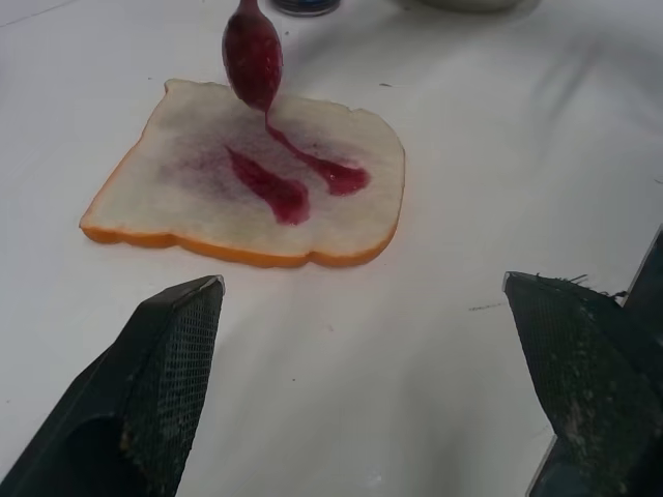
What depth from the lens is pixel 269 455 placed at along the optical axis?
128mm

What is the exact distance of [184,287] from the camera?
0.09 meters

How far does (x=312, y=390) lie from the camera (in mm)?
140

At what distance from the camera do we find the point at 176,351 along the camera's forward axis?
2.90 inches

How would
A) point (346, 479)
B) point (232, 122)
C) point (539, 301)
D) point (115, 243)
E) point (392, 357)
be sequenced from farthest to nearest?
1. point (232, 122)
2. point (115, 243)
3. point (392, 357)
4. point (346, 479)
5. point (539, 301)

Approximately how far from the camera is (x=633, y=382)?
0.06m

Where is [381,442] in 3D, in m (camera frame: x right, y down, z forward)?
(0.017, 0.061, 0.132)

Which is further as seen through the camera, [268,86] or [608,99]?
[608,99]

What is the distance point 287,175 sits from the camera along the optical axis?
0.18 m

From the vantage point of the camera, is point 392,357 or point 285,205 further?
point 285,205

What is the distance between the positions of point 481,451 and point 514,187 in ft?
0.41

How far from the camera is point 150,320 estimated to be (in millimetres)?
72

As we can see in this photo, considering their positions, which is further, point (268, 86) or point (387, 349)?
point (268, 86)

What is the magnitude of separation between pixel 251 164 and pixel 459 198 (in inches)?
3.86

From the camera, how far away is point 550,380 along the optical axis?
8.3 cm

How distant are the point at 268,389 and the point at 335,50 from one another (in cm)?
21.4

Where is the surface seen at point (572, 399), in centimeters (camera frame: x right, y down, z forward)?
(4.5, 2.7, 7.5)

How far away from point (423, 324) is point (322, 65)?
0.17 metres

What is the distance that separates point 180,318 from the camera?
77 millimetres

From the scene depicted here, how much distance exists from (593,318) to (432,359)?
0.265 feet

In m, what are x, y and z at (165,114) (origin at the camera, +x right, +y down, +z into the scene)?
(-0.082, -0.069, 0.203)

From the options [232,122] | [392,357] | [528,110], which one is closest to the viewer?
[392,357]
